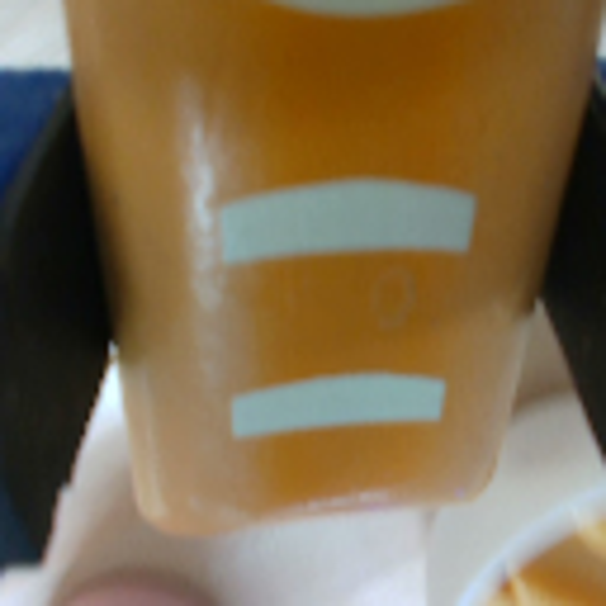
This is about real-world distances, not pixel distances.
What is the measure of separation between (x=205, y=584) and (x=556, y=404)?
13.7 cm

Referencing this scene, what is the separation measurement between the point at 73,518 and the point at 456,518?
133 millimetres

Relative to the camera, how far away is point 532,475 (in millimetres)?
181

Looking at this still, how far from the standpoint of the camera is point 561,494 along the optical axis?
6.76 inches

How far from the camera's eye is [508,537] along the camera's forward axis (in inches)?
6.79

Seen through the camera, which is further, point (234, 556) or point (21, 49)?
point (234, 556)

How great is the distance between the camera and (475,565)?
178 mm

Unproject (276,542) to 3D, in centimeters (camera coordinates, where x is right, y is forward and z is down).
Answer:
(-1.0, 22.6, 6.9)

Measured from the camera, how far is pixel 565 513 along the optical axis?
0.550ft

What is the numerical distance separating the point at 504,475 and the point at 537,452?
1.2 cm

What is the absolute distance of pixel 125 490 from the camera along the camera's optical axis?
0.206 m

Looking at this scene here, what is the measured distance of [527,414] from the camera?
0.653 ft

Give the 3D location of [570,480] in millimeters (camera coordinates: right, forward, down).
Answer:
(78, 173, 39)

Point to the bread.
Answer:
(333,262)

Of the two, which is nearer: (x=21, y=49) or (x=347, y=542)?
(x=21, y=49)

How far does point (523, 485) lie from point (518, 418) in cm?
2.3

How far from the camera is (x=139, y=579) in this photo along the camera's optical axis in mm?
214
